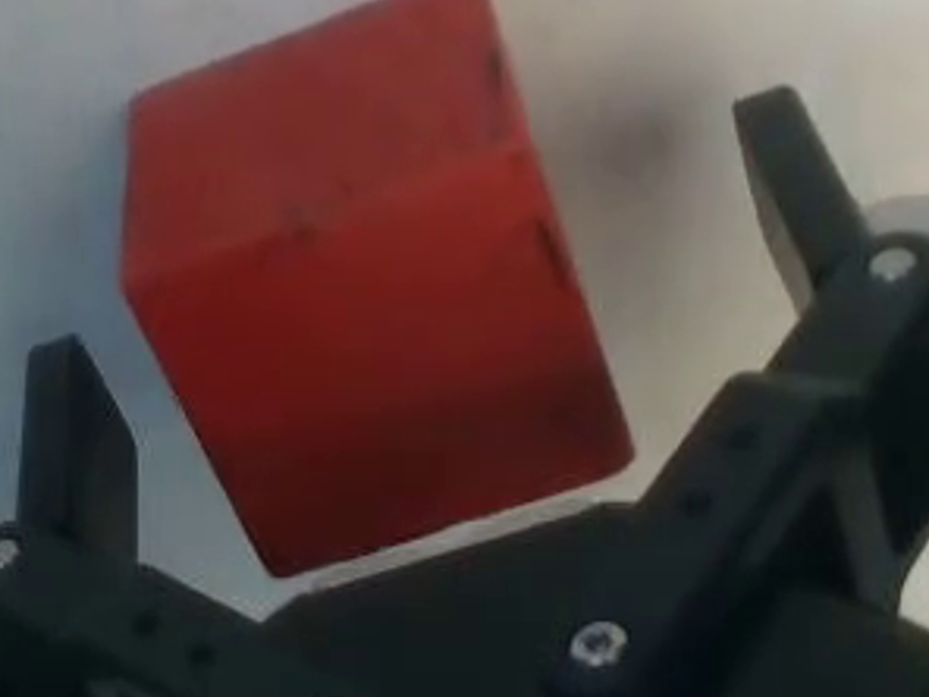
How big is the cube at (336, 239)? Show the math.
True size ≈ 6.7 cm
Opposite edges: (272, 41), (431, 531)
Size in the image = sqrt((431 - 272)^2 + (531 - 41)^2) = 515 px
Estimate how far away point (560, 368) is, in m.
0.219
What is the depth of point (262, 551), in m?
0.238
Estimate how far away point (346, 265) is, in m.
0.212
